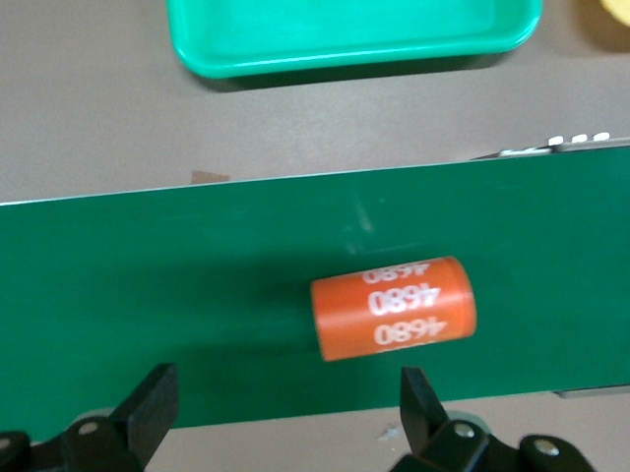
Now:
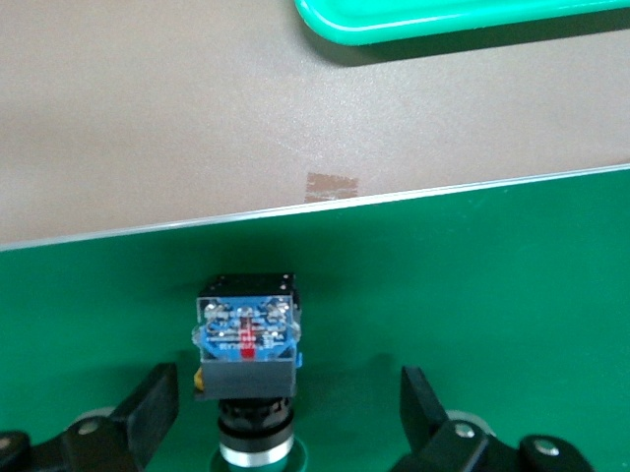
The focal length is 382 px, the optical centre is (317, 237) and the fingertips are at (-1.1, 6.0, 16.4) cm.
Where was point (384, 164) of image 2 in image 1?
[249, 165]
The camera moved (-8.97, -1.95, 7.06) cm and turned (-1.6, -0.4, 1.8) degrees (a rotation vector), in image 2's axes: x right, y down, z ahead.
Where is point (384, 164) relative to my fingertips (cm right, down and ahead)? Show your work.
Same point in image 1: (249, 165)
Lens distortion: small
With the camera's turn undone = (249, 165) rotated by (1.6, 0.4, -1.8) degrees = (249, 156)
Shift in x = 249 - 384 = -135 px
Pixels from centre = 249 - 317 = -68 px
Depth = (focal length * move right - pixels from centre * move ahead) / shift = (382 * (-8.97) - (-68) * 7.06) / (-135) = (-3426.54 - (-480.08)) / (-135) = -2946.46 / (-135) = 21.8 cm
Right of the camera = (x - centre x) * depth / focal length = (384 - 317) * 21.8 / 382 = 3.8 cm
Down from the camera = (y - centre y) * depth / focal length = (164 - 237) * 21.8 / 382 = -4.2 cm
From the fingertips = (right, down, depth) - fingertips = (3.8, -4.2, 21.8) - (-1.1, 6.0, 16.4) = (4.9, -10.2, 5.4) cm
Between the fingers? no
